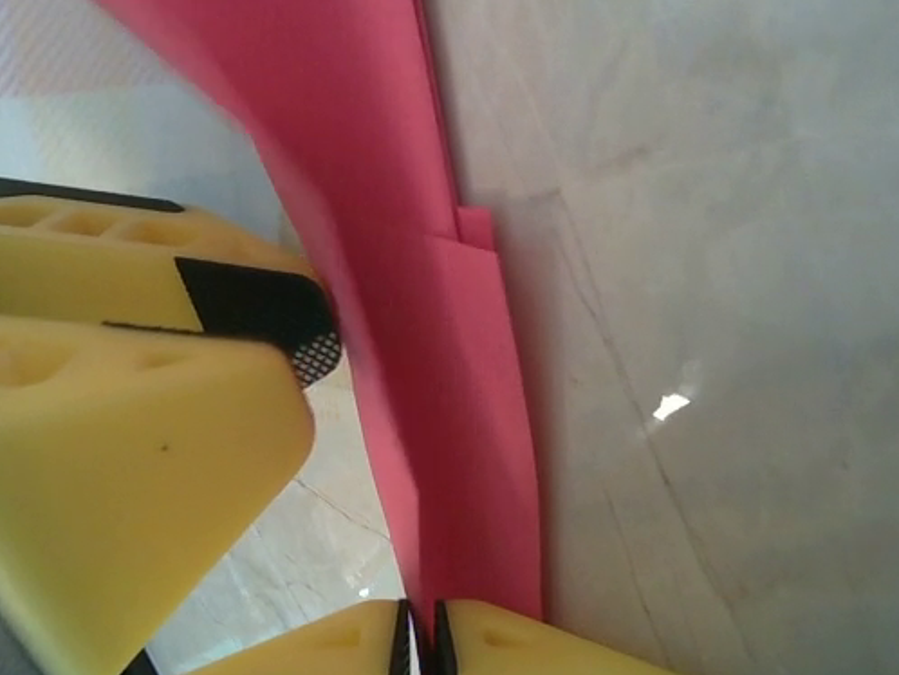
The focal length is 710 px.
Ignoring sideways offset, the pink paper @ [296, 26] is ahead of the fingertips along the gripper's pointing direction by 3.3cm.
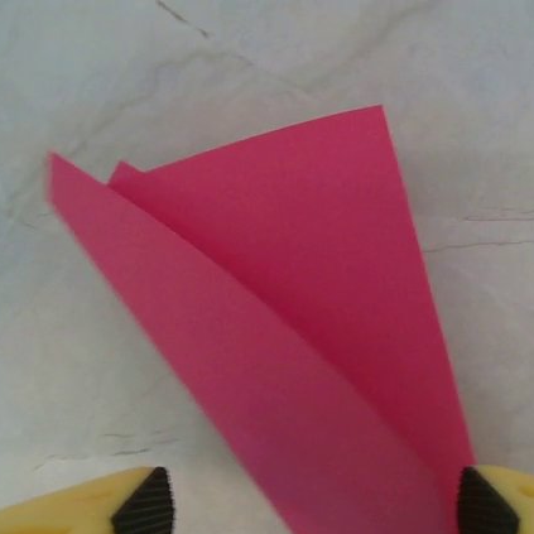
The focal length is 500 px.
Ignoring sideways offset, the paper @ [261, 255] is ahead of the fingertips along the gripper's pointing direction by 4.5cm.
